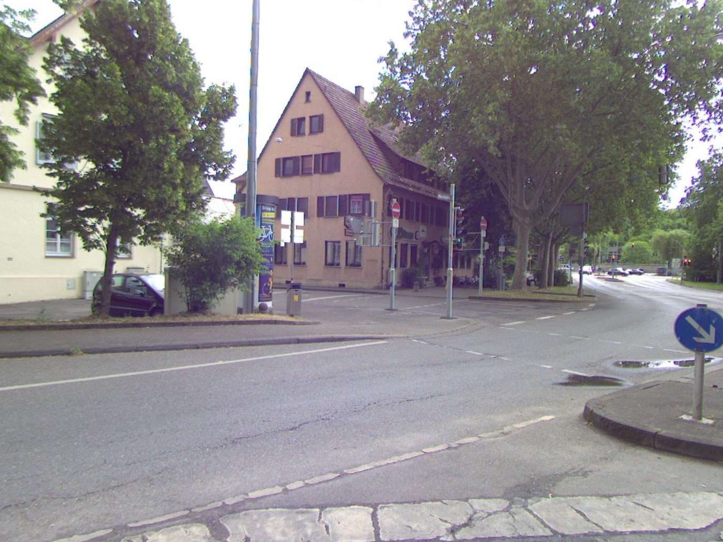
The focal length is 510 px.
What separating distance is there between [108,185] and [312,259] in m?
25.1

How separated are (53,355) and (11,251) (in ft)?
51.9

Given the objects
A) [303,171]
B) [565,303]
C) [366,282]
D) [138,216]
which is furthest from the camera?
[303,171]

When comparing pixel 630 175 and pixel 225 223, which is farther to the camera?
pixel 630 175

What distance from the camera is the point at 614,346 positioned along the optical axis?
10.6 m

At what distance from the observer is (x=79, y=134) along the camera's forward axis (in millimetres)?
9564

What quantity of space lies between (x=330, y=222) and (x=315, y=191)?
2439 millimetres

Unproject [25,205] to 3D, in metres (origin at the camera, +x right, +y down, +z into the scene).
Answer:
(-13.82, -2.56, 20.23)

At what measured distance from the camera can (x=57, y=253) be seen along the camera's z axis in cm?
2137

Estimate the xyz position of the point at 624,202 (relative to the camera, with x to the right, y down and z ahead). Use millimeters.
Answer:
(20880, -5222, 42653)

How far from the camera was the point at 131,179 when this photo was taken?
975 cm

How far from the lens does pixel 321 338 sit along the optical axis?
33.4 ft

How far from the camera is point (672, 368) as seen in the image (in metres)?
8.52

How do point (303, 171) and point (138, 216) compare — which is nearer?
point (138, 216)

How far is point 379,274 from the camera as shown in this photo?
1288 inches

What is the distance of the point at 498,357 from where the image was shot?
9.00 m

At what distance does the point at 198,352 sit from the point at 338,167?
2685cm

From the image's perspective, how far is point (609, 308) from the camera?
20.8m

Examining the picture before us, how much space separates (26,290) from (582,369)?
21.1 m

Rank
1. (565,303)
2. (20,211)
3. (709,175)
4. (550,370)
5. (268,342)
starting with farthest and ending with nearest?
(709,175)
(565,303)
(20,211)
(268,342)
(550,370)

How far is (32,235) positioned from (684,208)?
83576 millimetres

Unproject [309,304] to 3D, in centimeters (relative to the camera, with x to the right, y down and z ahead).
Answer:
(-211, 127, 2052)

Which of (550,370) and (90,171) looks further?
(90,171)
